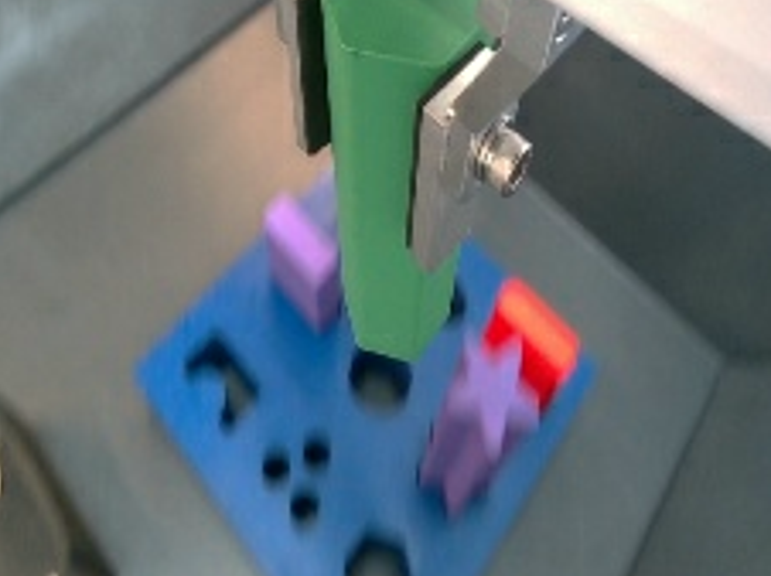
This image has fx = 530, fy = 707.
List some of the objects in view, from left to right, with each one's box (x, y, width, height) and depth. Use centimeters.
1. purple star block: [263, 194, 78, 137], 33.9 cm
2. purple star block: [420, 337, 119, 181], 25.1 cm
3. red block: [484, 279, 96, 130], 32.0 cm

